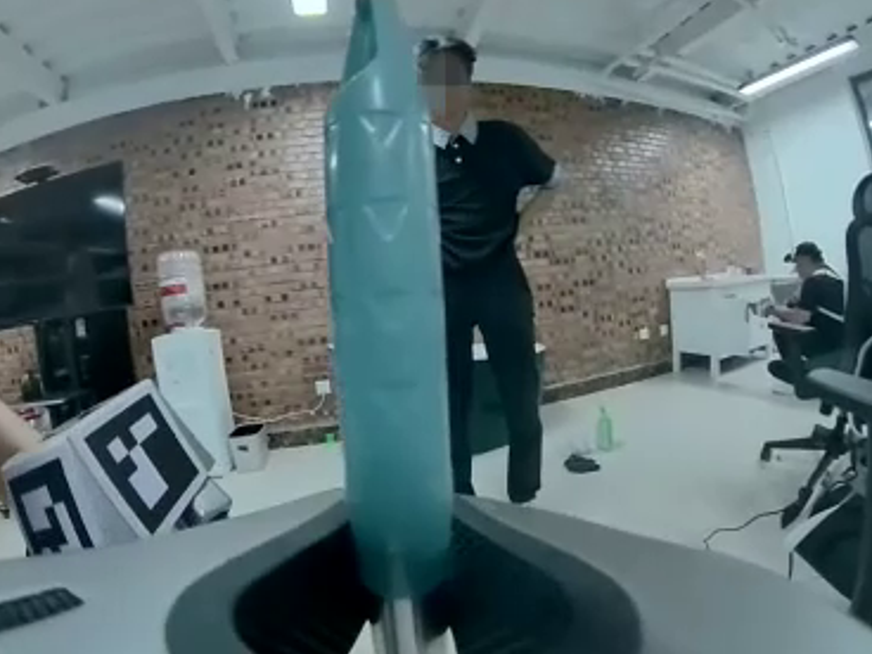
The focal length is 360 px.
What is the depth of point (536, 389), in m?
1.162
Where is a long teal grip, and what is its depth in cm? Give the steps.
Pixel: (382, 190)
Edge pixels: (333, 294), (442, 289)
Apparent size = √((442 − 333)² + (294 − 289)²) = 109 px
Actual size ≈ 2.4 cm
Depth = focal length × actual size ÷ apparent size = 360 × 2.4 ÷ 109 = 7.9 cm
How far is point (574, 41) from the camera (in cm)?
238.7
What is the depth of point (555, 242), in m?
2.534
